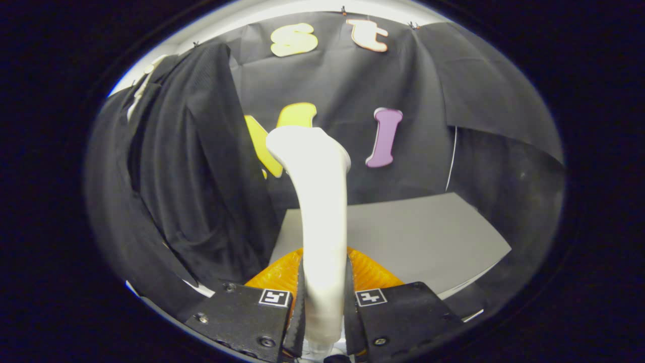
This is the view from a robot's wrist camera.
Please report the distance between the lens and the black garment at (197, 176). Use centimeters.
14.8
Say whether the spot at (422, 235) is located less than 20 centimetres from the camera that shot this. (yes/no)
No
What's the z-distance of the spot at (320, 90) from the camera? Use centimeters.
52.1
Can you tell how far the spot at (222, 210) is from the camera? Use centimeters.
18.5
